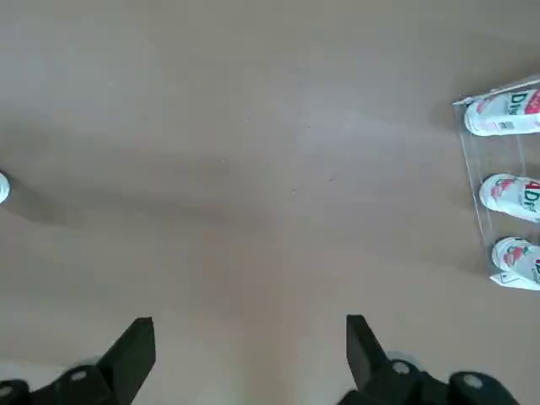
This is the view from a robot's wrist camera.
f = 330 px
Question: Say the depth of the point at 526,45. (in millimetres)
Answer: Around 546 mm.

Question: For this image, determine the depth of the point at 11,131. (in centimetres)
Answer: Around 55.5 cm.

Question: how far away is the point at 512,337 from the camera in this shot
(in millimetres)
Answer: Around 657 mm.

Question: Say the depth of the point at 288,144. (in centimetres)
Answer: Around 57.0 cm.

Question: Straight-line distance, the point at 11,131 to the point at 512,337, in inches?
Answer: Around 40.1 in.

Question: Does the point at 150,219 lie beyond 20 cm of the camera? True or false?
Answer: True.

